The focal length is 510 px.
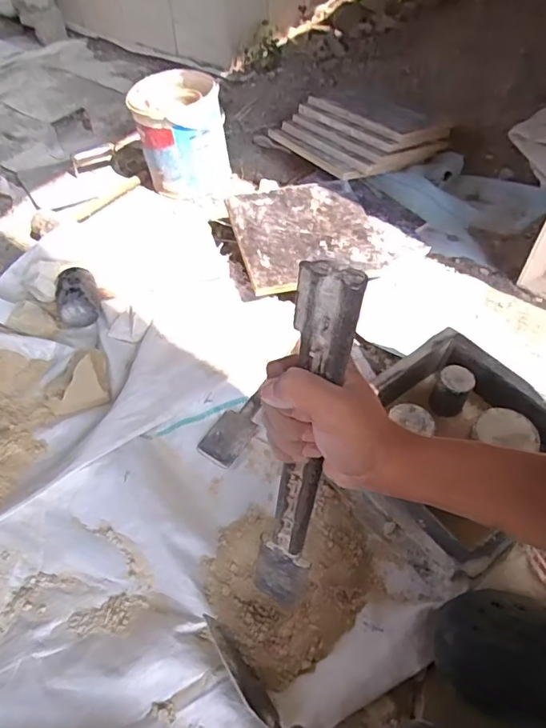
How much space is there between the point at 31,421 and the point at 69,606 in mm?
277

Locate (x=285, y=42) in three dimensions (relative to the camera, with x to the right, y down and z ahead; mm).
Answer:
(33, -867, 1366)

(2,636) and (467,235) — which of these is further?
(467,235)

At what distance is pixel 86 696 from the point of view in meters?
0.540

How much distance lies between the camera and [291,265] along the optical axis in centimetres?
84.5

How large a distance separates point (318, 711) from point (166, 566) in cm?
23.0

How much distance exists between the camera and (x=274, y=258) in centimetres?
85.1

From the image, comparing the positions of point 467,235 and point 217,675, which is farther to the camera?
point 467,235

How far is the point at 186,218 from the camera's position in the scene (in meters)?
1.017

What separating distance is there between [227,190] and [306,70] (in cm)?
53.7

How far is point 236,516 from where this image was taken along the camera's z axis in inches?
26.36

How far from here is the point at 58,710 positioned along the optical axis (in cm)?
53.2

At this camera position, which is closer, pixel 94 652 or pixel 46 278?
pixel 94 652

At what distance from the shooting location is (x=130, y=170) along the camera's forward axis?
110.0 cm

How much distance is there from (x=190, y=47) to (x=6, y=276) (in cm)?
86.5

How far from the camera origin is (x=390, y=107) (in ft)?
3.415

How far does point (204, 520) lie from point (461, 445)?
1.384 ft

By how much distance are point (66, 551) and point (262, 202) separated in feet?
2.121

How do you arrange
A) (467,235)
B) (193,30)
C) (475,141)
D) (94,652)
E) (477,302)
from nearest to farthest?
(94,652) < (477,302) < (467,235) < (475,141) < (193,30)

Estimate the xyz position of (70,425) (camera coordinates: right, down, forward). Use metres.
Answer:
(-0.293, 0.089, 0.734)

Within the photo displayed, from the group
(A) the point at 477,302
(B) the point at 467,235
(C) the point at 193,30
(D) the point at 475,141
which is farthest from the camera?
(C) the point at 193,30

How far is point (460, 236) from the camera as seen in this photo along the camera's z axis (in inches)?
38.07

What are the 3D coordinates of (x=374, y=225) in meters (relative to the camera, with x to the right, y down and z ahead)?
(0.185, -0.253, 0.926)
